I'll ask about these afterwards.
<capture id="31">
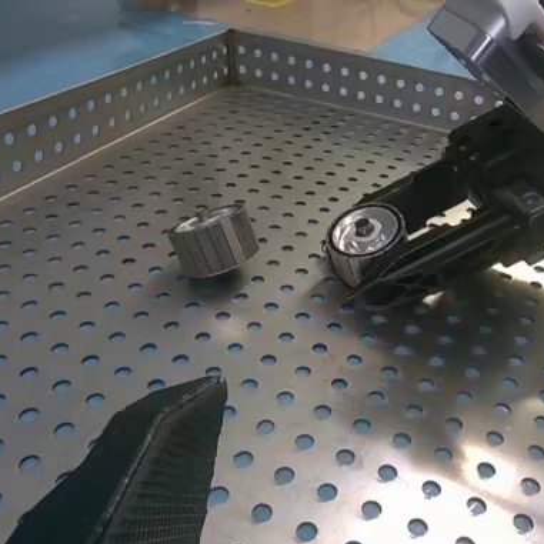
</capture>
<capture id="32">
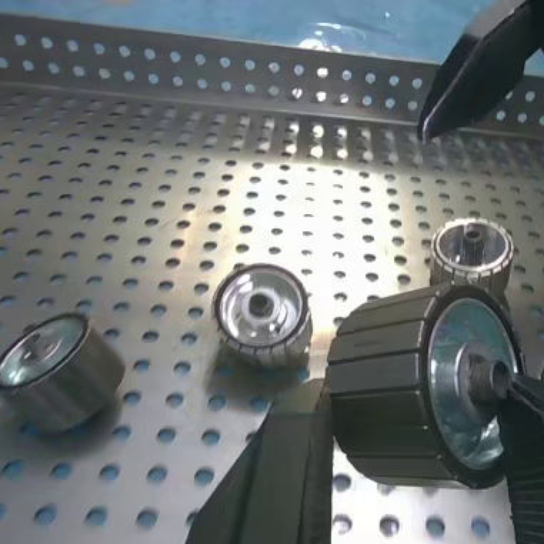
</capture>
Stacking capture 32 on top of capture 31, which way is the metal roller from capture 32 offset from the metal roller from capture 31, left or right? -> Left
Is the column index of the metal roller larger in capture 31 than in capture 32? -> Yes
